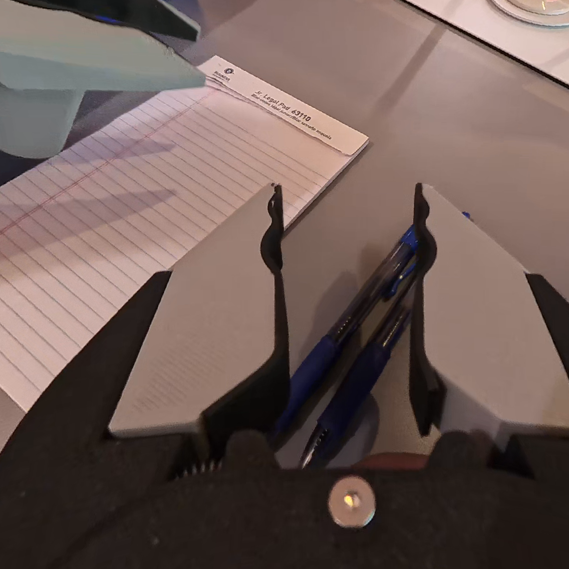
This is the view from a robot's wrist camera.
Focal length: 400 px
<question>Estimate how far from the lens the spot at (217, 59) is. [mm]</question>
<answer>269 mm.</answer>
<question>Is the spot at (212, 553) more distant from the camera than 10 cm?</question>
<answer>Nope.</answer>
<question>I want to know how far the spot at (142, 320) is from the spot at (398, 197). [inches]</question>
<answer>6.5 in.</answer>
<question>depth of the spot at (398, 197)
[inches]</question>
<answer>8.4 in.</answer>
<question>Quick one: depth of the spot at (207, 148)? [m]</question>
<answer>0.237 m.</answer>
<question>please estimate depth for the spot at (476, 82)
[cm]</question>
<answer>24.9 cm.</answer>
